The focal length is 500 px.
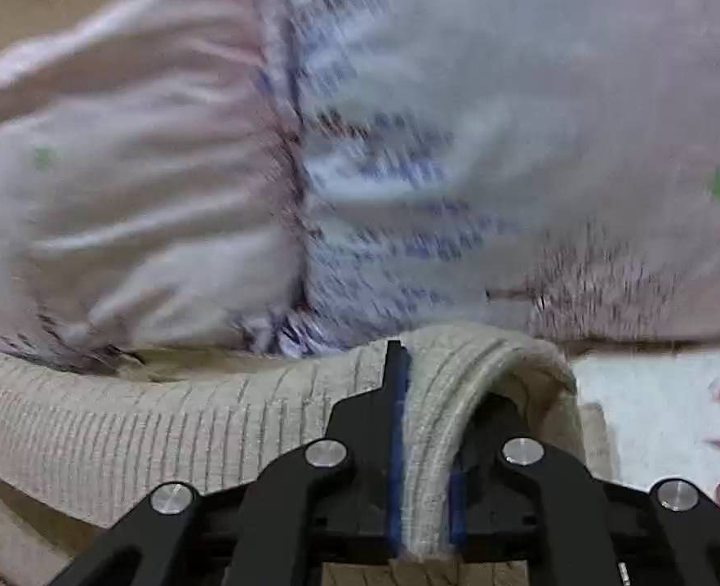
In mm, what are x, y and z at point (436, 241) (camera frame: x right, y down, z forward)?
(52, -35, 335)

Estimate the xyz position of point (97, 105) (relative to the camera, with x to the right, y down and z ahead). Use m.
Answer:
(-0.219, -0.143, 0.347)

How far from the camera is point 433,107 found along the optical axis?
0.301 meters

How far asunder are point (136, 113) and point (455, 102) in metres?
0.244

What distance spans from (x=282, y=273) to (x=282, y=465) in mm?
327

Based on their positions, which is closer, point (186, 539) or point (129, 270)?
point (186, 539)

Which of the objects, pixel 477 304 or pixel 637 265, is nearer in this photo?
pixel 637 265

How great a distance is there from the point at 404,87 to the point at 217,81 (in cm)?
14.9

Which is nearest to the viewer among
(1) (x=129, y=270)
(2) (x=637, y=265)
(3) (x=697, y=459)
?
(3) (x=697, y=459)

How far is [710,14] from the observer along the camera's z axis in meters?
0.218

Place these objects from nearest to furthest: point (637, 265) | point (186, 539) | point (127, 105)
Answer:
point (186, 539) → point (637, 265) → point (127, 105)

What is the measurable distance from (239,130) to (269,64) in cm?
5.6

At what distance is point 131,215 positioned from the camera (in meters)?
0.369

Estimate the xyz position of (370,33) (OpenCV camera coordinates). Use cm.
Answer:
(0.3, -17.1, 30.3)

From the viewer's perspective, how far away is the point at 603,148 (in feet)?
0.885

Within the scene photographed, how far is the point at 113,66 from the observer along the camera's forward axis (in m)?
0.338

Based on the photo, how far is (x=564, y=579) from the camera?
53 millimetres

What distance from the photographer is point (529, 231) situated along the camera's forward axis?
0.310 metres

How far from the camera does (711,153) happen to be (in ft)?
0.813

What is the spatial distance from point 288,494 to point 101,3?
1.821ft

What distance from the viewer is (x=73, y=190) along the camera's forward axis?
35.8 cm

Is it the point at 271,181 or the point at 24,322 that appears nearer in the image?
the point at 271,181

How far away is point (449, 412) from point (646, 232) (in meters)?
0.262
